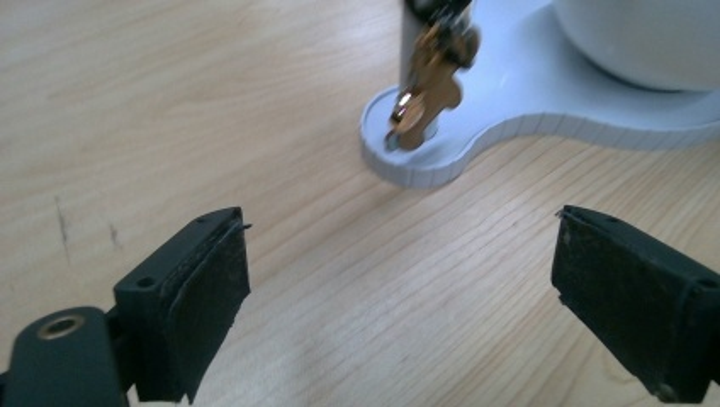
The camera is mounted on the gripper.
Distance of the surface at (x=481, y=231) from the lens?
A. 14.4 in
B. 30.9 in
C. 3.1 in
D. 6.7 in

D

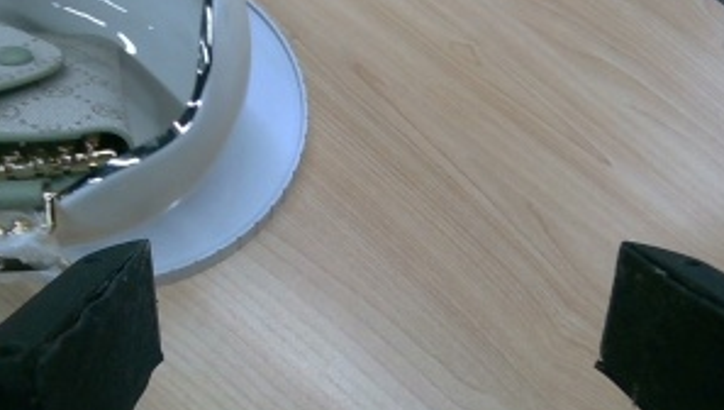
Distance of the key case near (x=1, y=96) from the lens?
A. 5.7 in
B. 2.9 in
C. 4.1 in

A

